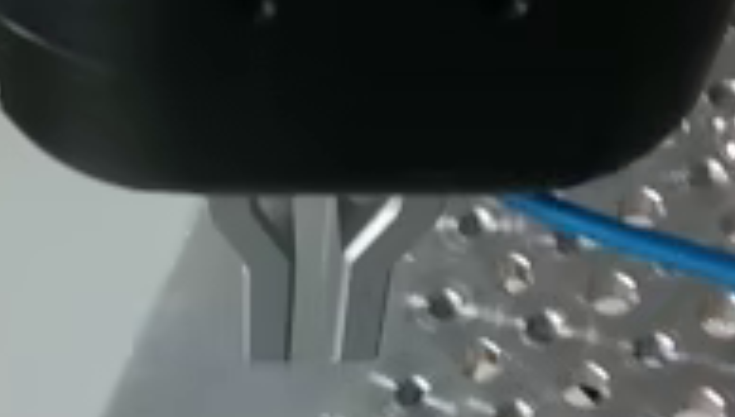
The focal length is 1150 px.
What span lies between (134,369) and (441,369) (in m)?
0.066

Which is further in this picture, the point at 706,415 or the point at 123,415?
the point at 123,415

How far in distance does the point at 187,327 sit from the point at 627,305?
0.295 ft

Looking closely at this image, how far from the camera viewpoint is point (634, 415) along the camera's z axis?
218 mm

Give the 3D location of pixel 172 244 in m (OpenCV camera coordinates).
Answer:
(-0.045, 0.008, 0.263)

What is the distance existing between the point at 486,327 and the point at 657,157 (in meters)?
0.051

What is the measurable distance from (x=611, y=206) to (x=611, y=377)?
0.125 ft

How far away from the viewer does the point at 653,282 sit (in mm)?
231

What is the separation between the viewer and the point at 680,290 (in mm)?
229

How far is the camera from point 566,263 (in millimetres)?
237

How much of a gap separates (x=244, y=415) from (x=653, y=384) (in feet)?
0.259

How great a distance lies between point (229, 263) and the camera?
253 millimetres

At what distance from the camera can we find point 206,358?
0.789 ft

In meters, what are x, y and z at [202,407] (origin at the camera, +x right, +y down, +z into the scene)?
(-0.034, 0.041, 0.234)

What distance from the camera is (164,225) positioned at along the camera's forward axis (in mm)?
267

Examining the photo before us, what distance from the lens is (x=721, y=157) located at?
9.59 inches

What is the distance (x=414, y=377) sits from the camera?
229 millimetres

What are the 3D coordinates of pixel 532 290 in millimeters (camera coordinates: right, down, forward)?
(33, 16, 235)

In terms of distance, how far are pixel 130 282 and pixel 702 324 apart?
0.400 ft
